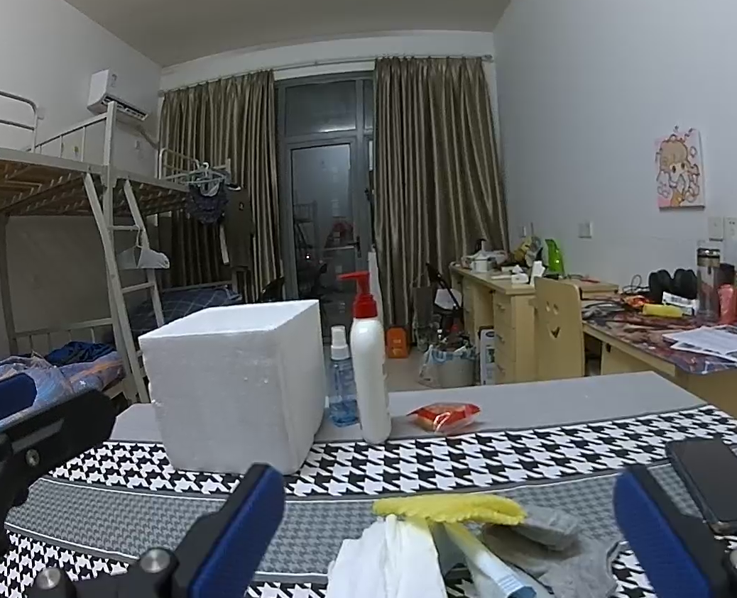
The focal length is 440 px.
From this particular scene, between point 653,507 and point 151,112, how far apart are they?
4810 mm

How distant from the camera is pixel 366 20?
352.6cm

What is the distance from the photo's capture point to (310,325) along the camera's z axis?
0.54 m

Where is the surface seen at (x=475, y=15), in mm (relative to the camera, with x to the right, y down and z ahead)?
(854, -2712, 3397)

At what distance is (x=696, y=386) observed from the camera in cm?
62.2

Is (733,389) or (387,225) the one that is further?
(387,225)

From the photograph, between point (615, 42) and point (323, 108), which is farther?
point (323, 108)

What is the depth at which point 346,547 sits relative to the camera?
0.27 meters

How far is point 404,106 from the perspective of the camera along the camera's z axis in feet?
12.52

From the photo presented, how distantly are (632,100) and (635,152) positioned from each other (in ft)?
0.84

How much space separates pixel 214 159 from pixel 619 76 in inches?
138.79

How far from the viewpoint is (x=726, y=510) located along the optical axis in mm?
235

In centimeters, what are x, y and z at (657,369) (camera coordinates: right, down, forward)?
(58.4, 13.5, 73.9)

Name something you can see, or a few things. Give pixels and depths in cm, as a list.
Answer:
- houndstooth tablecloth (520, 452): 43.2 cm
- white foam box (233, 384): 42.4 cm
- crumpled white cloth (394, 584): 19.6 cm

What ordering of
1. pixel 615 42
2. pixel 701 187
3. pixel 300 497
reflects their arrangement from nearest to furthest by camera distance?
pixel 300 497, pixel 701 187, pixel 615 42

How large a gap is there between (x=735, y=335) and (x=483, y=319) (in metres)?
2.01

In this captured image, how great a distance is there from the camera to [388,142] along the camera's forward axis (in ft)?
12.70

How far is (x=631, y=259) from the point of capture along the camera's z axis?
5.649 ft
